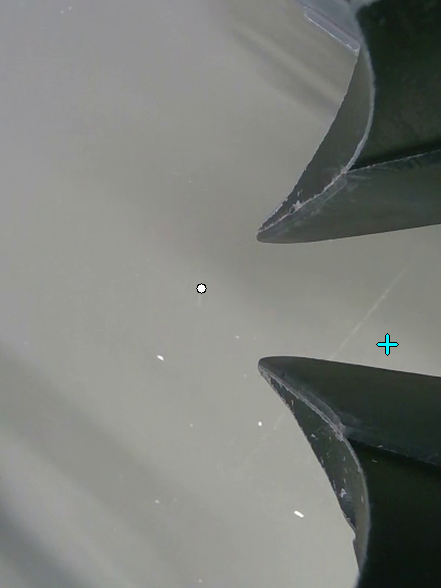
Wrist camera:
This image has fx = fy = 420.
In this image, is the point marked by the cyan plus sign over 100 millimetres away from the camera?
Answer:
Yes
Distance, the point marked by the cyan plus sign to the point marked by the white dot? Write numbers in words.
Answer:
One hundred fifty-five millimetres
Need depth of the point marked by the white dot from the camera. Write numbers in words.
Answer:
Three hundred sixty-one millimetres
